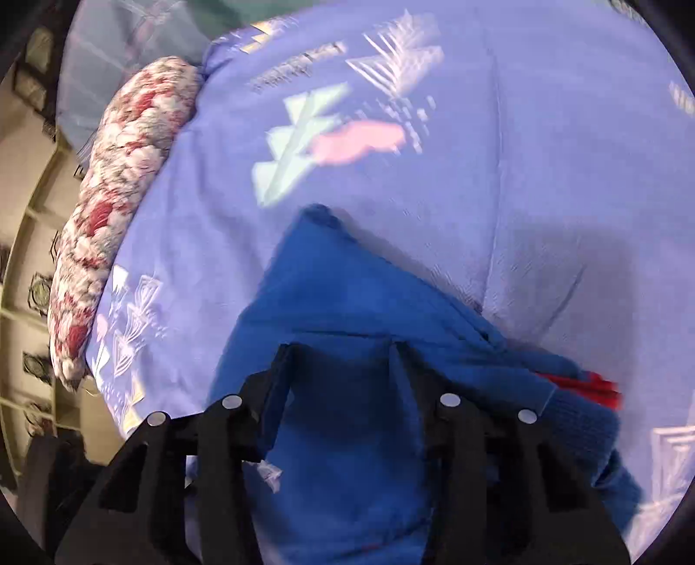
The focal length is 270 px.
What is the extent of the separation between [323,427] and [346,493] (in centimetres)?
3.6

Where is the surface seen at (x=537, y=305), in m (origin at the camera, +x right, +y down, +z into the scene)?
(0.099, 0.011, 0.111)

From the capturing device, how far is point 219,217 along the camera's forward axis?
0.26 metres

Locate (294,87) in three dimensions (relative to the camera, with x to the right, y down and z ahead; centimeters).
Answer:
(-6.1, -24.0, 25.8)

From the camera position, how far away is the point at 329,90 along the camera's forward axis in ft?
0.77

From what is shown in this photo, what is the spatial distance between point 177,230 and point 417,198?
306 millimetres

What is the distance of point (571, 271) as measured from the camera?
0.10 m

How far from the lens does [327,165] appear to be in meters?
0.21

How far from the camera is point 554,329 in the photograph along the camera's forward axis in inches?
4.06

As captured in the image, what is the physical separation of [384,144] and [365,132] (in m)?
0.03

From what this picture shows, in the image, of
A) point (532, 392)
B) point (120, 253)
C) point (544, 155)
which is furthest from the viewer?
point (120, 253)

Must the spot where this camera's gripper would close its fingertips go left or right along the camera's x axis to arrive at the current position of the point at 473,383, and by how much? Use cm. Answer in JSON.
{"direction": "right", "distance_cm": 5.2}

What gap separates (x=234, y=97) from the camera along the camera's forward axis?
0.32m

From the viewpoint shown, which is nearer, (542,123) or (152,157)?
(542,123)

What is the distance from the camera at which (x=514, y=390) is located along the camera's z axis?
0.09m

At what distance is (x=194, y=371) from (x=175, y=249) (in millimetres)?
169

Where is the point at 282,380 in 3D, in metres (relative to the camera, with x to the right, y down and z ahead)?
(-0.024, 0.037, 0.097)

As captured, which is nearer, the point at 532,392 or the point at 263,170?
the point at 532,392

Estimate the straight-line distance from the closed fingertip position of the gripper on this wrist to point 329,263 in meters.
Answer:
0.05

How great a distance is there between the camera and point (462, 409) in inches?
2.70

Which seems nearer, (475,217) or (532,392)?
(532,392)

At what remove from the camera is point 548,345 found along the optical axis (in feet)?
0.34

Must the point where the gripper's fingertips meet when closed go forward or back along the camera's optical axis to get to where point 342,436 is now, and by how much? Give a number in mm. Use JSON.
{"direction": "back", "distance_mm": 21}

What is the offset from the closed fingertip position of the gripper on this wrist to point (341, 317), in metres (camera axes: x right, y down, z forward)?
(-0.002, -0.020, 0.003)

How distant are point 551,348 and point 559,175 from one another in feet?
0.35

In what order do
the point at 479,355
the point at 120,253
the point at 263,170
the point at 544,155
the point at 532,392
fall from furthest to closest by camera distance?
the point at 120,253
the point at 263,170
the point at 544,155
the point at 479,355
the point at 532,392

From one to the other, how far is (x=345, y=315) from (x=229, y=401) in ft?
0.24
